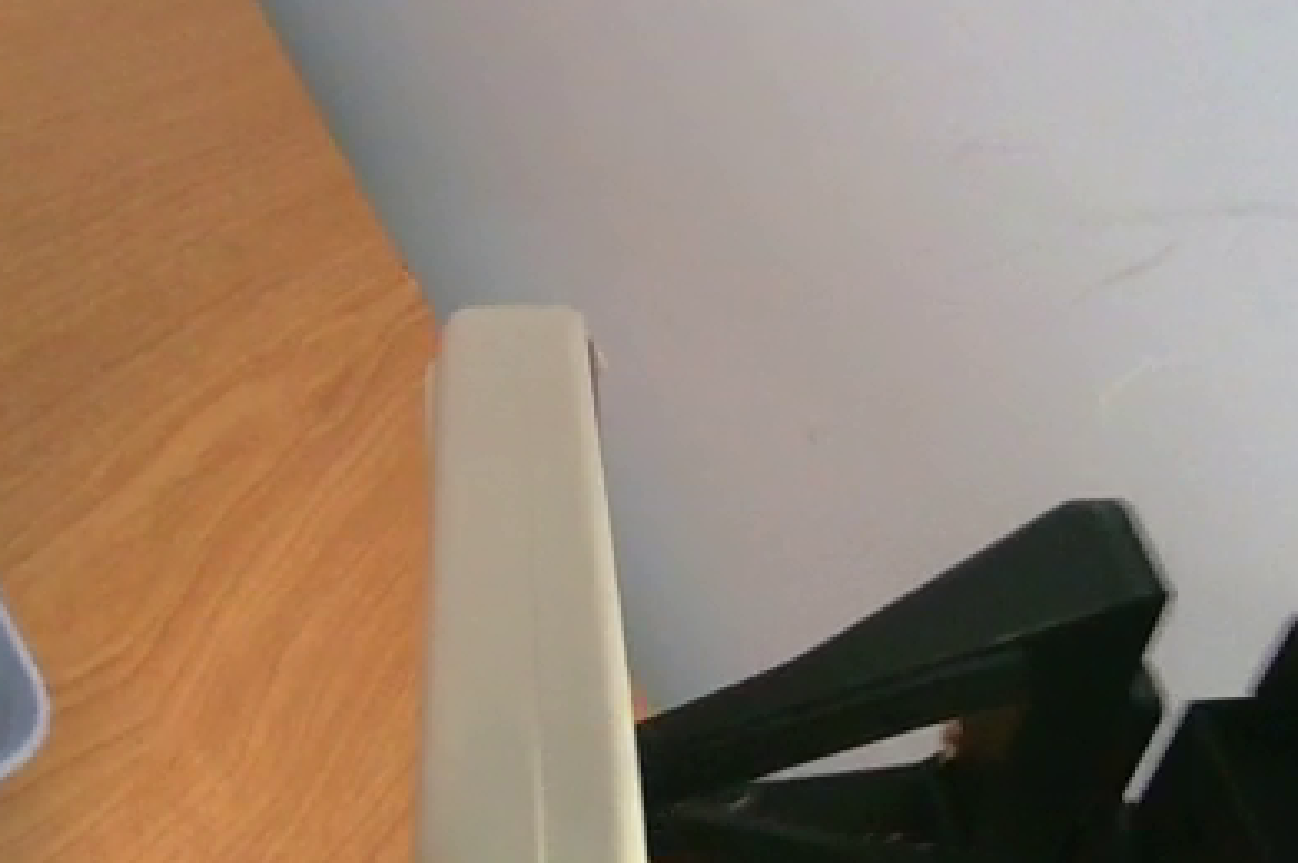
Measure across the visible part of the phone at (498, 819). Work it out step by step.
Actual span ≈ 1.0 cm
Edges: (419, 819), (642, 819)
Span in the image = 642 - 419 = 223 px
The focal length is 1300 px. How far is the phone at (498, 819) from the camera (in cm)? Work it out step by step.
Distance = focal length · actual span / span in the image = 1300 · 1.0 / 223 = 5.8 cm
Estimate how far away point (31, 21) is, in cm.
34.4
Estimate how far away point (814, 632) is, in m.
0.544
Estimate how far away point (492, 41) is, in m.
0.482
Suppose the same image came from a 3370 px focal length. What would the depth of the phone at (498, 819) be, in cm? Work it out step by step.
Distance = focal length · actual span / span in the image = 3370 · 1.0 / 223 = 15.1 cm
